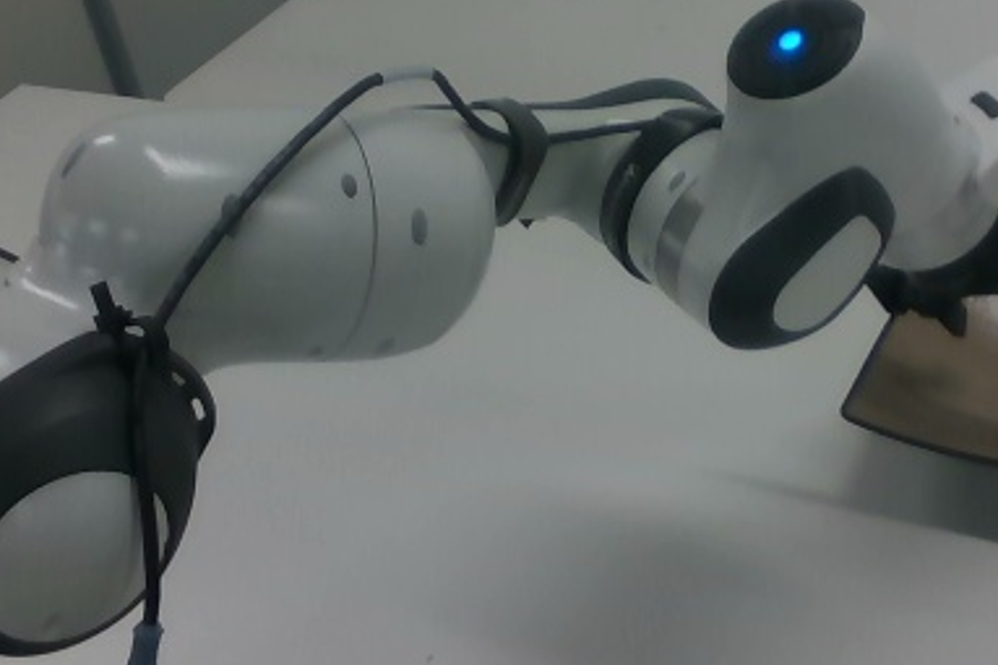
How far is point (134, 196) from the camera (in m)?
0.585
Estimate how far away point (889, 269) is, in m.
0.978
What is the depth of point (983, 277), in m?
0.897
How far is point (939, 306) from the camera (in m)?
0.981
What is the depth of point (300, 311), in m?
0.622
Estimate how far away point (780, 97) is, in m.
0.755
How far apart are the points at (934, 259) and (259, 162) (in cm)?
41.4
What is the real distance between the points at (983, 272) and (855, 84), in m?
0.196
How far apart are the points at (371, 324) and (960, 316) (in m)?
0.522
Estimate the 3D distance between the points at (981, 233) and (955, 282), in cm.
4.8
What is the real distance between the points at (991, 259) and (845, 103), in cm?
18.9
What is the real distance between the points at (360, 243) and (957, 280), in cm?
41.0
